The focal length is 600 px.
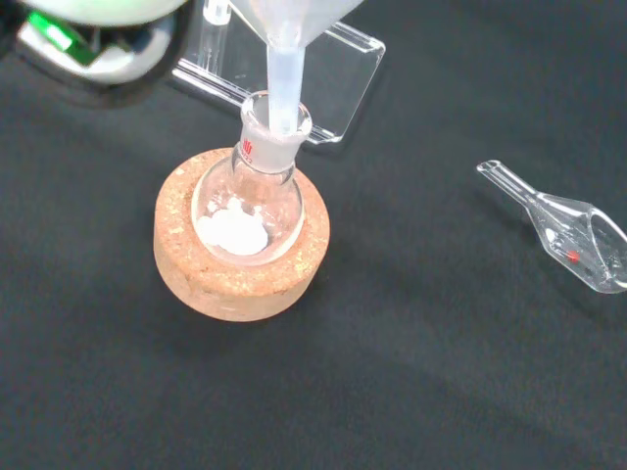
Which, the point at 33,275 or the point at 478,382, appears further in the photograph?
the point at 478,382

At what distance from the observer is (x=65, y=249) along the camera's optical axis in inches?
10.54

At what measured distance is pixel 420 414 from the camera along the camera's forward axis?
274 mm

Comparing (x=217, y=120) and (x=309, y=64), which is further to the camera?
(x=309, y=64)

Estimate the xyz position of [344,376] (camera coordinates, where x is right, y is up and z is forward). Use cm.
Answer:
(1.3, -6.4, 27.3)

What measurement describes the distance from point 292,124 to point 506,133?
0.223 m

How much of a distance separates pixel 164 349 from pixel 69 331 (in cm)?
3.9

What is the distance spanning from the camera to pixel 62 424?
0.233 meters

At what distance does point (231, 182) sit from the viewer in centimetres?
24.3

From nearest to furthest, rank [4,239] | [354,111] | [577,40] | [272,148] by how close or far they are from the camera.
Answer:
[272,148] → [4,239] → [354,111] → [577,40]

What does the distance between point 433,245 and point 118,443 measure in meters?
0.183

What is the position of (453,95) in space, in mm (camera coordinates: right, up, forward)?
(89, 91, 390)

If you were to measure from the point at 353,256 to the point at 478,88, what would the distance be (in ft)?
0.553

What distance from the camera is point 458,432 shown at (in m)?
0.275

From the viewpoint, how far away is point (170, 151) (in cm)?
30.9

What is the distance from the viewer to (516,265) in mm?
333

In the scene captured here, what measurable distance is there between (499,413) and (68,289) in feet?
0.670

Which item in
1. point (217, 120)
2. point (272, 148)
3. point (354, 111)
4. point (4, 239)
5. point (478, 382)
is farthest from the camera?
point (354, 111)

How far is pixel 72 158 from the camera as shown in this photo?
0.957ft

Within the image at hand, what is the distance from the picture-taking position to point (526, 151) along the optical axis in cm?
38.2

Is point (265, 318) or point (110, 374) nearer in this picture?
point (110, 374)

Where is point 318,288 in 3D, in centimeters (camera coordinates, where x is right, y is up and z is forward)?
(0.1, -2.6, 29.2)

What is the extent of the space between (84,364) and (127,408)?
0.026 m
